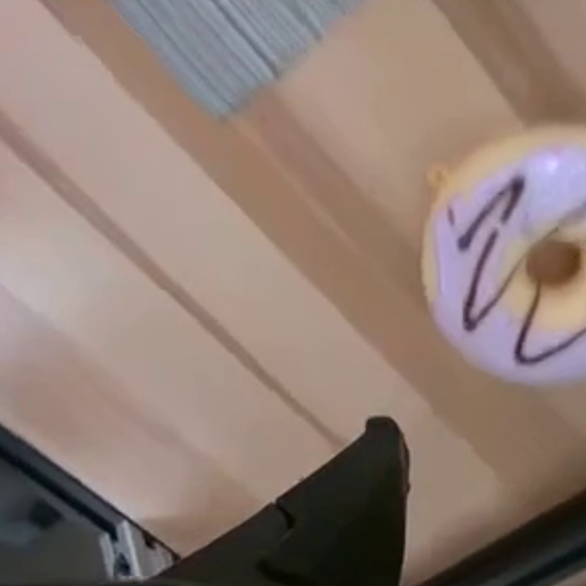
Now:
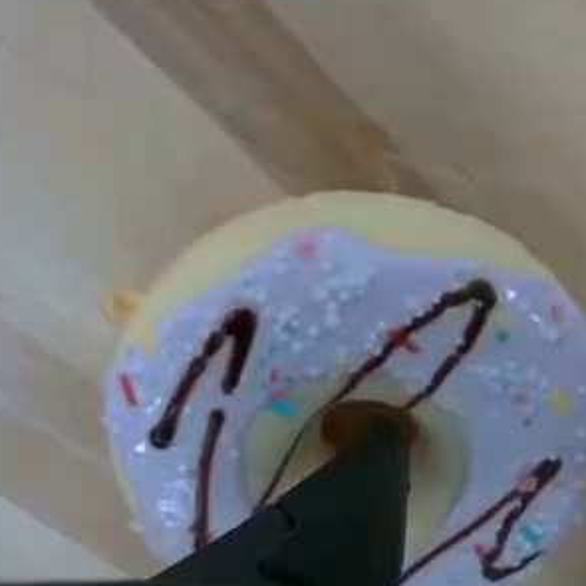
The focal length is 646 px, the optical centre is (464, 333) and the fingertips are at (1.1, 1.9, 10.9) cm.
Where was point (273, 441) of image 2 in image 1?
[516, 253]
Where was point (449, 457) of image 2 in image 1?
out of view
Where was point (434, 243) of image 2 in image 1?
out of view
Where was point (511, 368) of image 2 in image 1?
out of view
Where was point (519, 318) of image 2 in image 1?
out of view
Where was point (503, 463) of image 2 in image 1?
out of view
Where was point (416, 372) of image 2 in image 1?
out of view
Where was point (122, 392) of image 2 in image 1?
[447, 217]
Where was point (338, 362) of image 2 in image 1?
[560, 211]
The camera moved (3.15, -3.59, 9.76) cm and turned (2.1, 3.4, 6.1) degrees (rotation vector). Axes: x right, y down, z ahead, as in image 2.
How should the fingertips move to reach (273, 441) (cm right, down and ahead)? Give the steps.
Same point in image 1: (516, 253)
Lens distortion: small
With the camera's turn undone = (516, 253) rotated by (-2.1, -3.4, -6.1) degrees = (470, 274)
Parallax in x = 470 - 273 = 197 px
Pixels from centre = 470 - 464 = 6 px
Depth = (focal length * move right - pixels from centre * move ahead) / parallax = (646 * 3.15 - 6 * 9.76) / 197 = (2034.9 - 58.56) / 197 = 1976.34 / 197 = 10.0 cm
Right of the camera = (x - centre x) * depth / focal length = (273 - 464) * 10.0 / 646 = -3.0 cm
Down from the camera = (y - centre y) * depth / focal length = (441 - 333) * 10.0 / 646 = 1.7 cm
From the fingertips = (right, down, depth) - fingertips = (-3.0, 1.7, 10.0) - (1.1, 1.9, 10.9) = (-4.1, -0.2, -0.9) cm
Would closing now pinch that exact spot? maybe
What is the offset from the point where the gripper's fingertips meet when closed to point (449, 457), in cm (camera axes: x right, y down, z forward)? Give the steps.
Same point in image 1: out of view, so can't triangulate
Estimated depth ~ 10.8 cm
Right of the camera = (x - centre x) * depth / focal length = (449 - 464) * 10.8 / 646 = -0.3 cm
Down from the camera = (y - centre y) * depth / focal length = (457 - 333) * 10.8 / 646 = 2.1 cm
From the fingertips = (right, down, depth) - fingertips = (-0.3, 2.1, 10.8) - (1.1, 1.9, 10.9) = (-1.4, 0.2, -0.1) cm
Would closing now pinch that exact spot? yes
